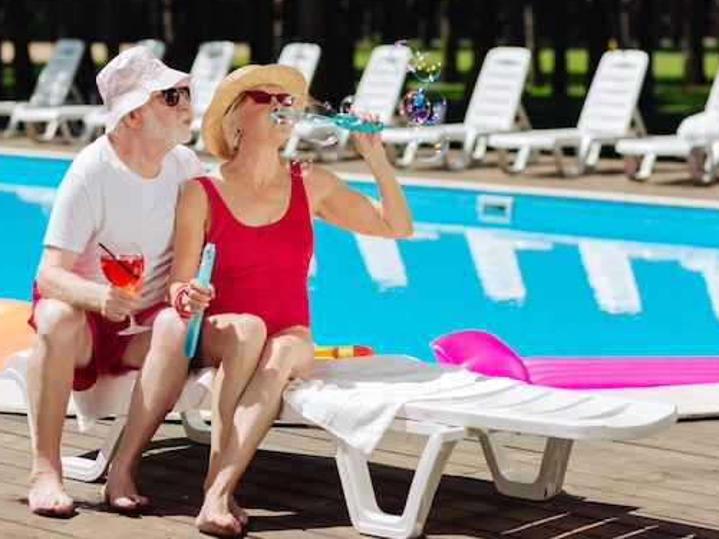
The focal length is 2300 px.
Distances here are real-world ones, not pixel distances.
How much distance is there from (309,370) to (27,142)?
1730 centimetres

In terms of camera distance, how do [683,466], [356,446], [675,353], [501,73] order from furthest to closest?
[501,73]
[675,353]
[683,466]
[356,446]

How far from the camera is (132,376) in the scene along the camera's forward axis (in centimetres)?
616

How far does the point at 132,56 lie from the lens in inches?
243

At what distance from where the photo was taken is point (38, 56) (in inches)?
2236

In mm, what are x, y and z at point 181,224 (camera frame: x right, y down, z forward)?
(-469, -119, 6072)

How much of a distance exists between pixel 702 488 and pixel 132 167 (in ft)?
5.87

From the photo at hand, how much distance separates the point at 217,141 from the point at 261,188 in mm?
180

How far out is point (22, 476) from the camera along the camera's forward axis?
21.0 feet

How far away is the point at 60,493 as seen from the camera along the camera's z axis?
587cm

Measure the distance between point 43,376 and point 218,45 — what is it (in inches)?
664

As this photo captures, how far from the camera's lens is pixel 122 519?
5.82m

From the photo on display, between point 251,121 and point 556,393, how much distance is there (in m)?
1.09

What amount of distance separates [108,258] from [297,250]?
67cm

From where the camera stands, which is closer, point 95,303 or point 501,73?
point 95,303

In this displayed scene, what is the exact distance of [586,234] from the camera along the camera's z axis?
15794 mm

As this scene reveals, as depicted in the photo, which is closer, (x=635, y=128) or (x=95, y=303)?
(x=95, y=303)

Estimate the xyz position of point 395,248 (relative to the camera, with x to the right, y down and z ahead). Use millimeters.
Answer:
(238, -138, 15305)

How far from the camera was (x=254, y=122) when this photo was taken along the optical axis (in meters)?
6.15

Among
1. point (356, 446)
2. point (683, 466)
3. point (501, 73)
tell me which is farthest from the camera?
point (501, 73)

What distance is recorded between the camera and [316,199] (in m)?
6.32

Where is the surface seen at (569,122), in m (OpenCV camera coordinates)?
(2.42, -1.70, 26.62)

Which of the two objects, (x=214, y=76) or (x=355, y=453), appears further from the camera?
(x=214, y=76)
